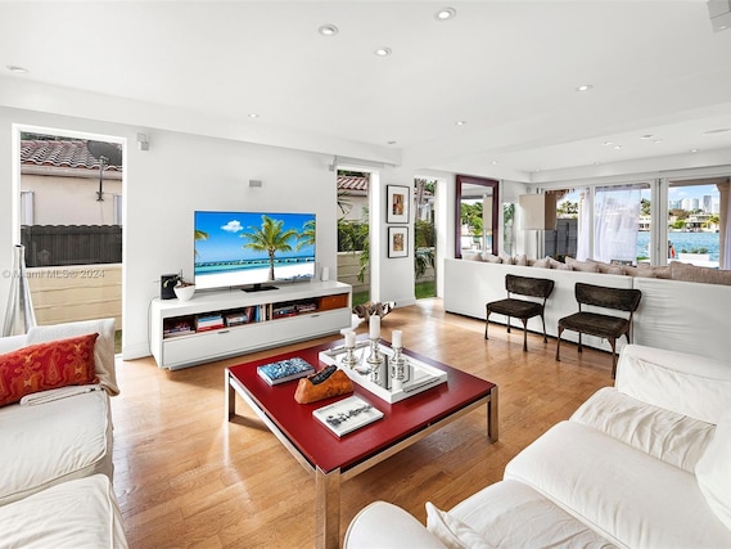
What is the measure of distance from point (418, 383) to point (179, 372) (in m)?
2.35

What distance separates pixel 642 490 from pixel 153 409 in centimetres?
287

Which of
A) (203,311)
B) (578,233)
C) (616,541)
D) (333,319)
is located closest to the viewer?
(616,541)

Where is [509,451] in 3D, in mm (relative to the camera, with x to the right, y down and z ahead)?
(850, 1054, 2262)

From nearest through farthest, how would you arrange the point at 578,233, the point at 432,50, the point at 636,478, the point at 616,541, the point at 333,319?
the point at 616,541
the point at 636,478
the point at 432,50
the point at 333,319
the point at 578,233

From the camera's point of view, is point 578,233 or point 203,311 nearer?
point 203,311

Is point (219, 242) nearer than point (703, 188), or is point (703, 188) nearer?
point (219, 242)

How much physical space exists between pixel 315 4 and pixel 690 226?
7316mm

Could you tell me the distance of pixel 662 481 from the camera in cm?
138

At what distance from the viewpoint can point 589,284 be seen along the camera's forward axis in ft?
13.3

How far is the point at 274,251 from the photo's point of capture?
4.33 m

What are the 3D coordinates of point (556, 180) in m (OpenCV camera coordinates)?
(3.96, -1.95, 7.95)

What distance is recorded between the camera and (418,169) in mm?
5851

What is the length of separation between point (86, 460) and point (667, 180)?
840 cm

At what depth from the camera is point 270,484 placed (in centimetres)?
194

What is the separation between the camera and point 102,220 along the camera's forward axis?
13.1 feet

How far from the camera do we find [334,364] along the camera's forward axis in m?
2.52

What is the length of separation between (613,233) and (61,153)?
870 cm

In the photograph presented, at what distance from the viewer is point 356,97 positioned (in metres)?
3.29

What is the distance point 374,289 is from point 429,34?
4.00 meters

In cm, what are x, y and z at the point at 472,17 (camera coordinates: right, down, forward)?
(59, -142, 210)

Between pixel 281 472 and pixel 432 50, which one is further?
pixel 432 50

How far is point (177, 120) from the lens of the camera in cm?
357
